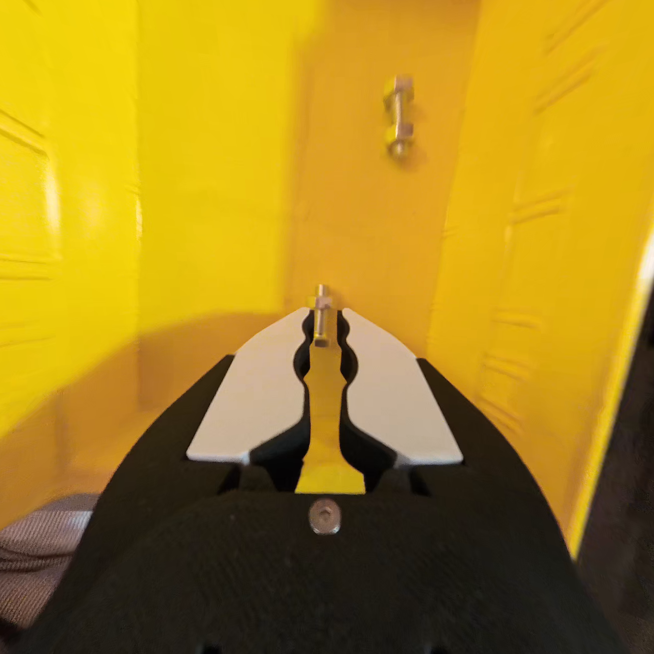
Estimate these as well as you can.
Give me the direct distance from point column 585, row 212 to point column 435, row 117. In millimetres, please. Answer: about 111 mm
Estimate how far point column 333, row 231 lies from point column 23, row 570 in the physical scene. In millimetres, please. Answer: about 398 mm
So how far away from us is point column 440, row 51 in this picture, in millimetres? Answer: about 160 mm
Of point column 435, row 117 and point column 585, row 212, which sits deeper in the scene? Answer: point column 435, row 117
